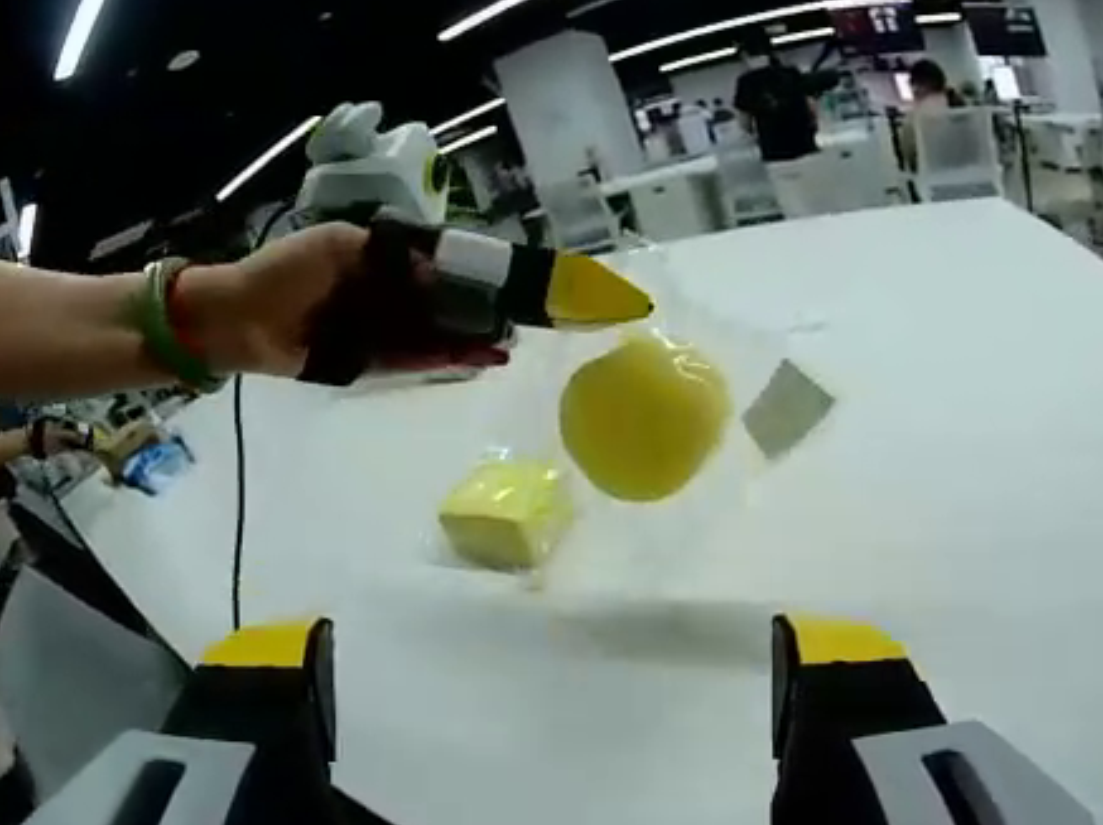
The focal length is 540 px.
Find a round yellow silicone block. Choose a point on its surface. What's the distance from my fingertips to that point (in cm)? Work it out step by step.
Where the fingertips would meet: pixel (596, 609), depth ~ 12.8 cm
Round yellow silicone block: pixel (642, 420), depth ~ 23.2 cm
Ahead = object depth - fingertip depth = 23.2 - 12.8 = 10.4 cm
Right of the fingertips ~ 2.8 cm
Down from the fingertips ~ -4.3 cm
Total distance = sqrt(ahead**2 + right**2 + down**2) = sqrt(10.4**2 + 2.8**2 + (-4.3)**2) = 11.6 cm
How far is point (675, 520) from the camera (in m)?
0.354
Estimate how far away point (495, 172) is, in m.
5.207
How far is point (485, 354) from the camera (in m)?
0.264
